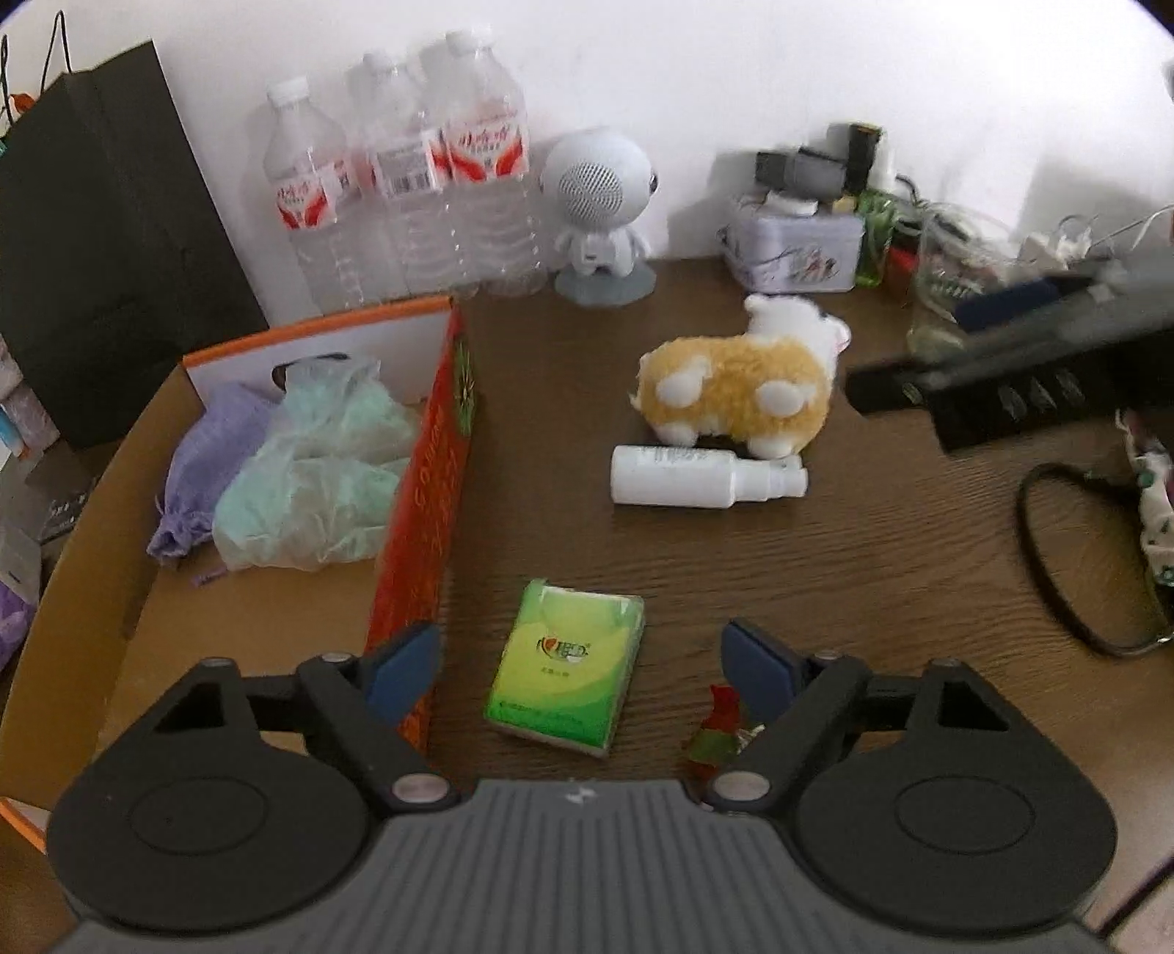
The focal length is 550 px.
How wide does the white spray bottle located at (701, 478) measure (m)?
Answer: 0.029 m
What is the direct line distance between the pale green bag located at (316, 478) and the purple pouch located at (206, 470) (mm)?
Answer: 106 mm
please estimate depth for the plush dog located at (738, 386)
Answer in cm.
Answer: 26.6 cm
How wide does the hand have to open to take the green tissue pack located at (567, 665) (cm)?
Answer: 5.3 cm
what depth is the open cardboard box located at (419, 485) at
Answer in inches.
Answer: 8.7 in
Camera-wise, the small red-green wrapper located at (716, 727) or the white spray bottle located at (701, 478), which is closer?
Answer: The small red-green wrapper
